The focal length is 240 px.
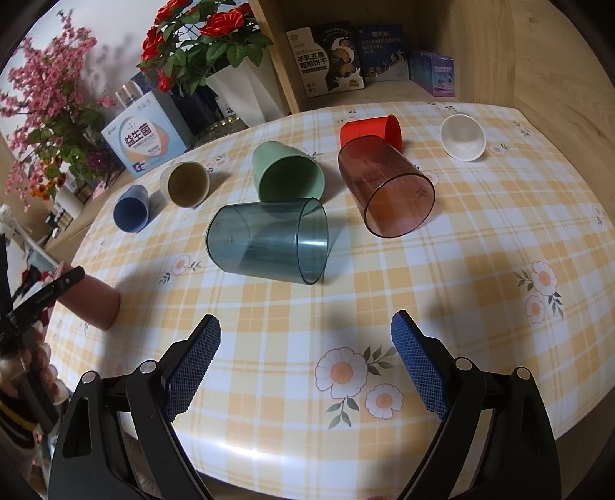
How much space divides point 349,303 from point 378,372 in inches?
2.38

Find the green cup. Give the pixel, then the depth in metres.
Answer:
[286, 177], 0.268 metres

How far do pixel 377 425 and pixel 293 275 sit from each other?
4.96 inches

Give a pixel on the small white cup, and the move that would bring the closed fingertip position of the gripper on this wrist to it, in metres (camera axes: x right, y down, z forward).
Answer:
(463,139), offset (0.218, -0.196, 0.113)

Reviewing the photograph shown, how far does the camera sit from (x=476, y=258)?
0.17m

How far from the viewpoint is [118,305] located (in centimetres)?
26.2

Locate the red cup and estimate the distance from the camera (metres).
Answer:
(371, 131), 0.238 metres

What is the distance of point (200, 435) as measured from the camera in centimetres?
14.5

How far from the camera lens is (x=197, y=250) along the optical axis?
0.28 m

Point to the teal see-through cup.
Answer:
[269, 242]

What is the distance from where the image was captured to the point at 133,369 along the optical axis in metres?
0.20

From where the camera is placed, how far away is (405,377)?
14.1cm

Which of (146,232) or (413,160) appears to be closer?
(413,160)

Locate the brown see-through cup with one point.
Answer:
(388, 192)

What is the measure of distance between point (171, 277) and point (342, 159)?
0.24m

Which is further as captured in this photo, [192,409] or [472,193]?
[472,193]

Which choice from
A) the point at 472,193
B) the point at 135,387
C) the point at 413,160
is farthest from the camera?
the point at 413,160

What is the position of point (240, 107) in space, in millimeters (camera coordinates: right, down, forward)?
(-142, -332, 449)

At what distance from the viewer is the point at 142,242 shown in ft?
1.09

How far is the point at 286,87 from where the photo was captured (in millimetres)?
389

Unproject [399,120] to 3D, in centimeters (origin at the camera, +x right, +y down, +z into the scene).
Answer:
(16.7, -23.5, 34.1)

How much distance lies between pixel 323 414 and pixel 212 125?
0.81m
